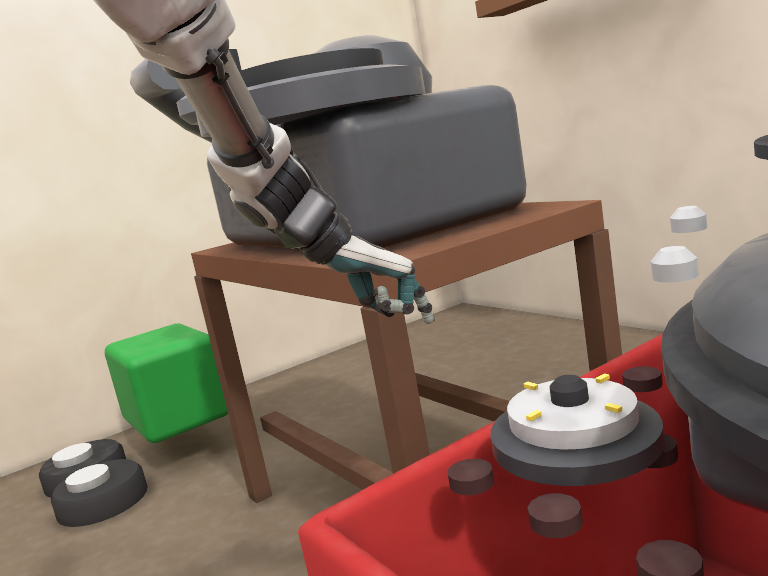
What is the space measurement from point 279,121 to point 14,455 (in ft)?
5.869

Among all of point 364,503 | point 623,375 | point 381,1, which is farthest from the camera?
point 381,1

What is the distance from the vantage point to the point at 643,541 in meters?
1.149

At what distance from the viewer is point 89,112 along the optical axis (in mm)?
2412

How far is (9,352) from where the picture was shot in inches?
91.64

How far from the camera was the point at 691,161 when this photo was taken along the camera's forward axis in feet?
7.448

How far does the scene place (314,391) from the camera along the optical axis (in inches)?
102.68

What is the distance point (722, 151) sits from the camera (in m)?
2.176

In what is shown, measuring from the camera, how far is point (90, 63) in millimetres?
2401

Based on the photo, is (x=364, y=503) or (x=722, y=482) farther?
(x=364, y=503)

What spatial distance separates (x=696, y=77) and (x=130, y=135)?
6.488 ft

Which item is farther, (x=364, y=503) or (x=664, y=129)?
(x=664, y=129)

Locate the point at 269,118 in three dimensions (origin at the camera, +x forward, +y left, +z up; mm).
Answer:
(1117, 190, 281)

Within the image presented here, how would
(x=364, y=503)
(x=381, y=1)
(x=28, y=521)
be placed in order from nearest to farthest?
(x=364, y=503) < (x=28, y=521) < (x=381, y=1)

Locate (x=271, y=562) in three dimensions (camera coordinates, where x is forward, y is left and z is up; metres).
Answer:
(1.557, 0.260, -0.634)

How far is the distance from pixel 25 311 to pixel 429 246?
5.838ft

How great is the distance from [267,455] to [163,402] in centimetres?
36.0

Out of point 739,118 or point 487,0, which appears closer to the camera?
point 739,118

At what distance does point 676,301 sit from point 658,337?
4.698ft

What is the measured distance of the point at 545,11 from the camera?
8.471 ft

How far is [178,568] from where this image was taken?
1603mm

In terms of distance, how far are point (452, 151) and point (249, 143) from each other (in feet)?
2.176

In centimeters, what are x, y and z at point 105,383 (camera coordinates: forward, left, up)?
(251.5, 103.9, -35.6)
